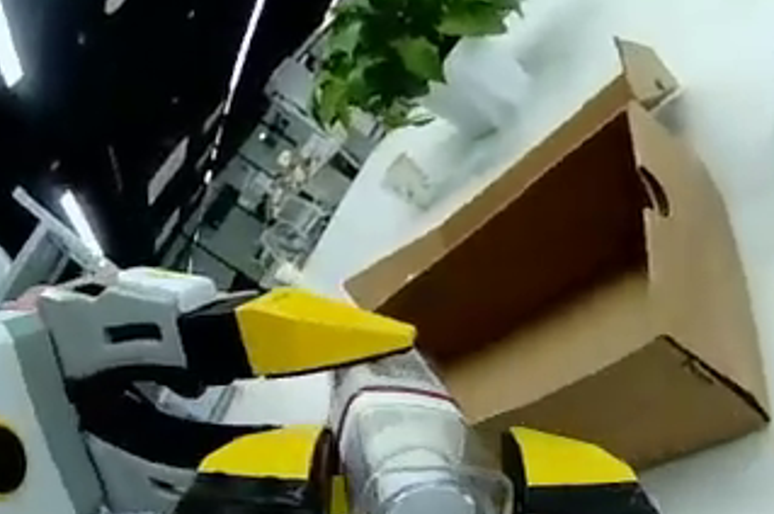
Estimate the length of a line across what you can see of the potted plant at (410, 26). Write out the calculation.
Physical size ≈ 23.5 cm
Endpoints: (331, 24), (503, 30)
Size in pixels = √((503 - 331)² + (30 - 24)²) = 172 px
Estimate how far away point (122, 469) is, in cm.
14.4
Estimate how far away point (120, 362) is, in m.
0.142
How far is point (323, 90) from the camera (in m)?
0.748
